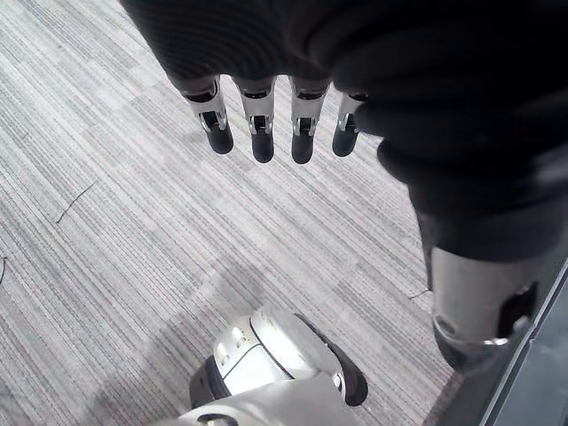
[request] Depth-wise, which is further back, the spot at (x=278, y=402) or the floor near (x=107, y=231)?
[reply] floor near (x=107, y=231)
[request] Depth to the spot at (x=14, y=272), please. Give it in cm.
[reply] 48.3
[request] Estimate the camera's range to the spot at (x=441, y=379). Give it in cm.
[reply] 48.8
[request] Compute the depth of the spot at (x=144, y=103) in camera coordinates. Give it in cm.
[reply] 63.8
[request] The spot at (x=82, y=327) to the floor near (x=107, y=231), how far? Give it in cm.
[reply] 17.5
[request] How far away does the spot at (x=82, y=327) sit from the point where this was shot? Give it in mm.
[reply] 466
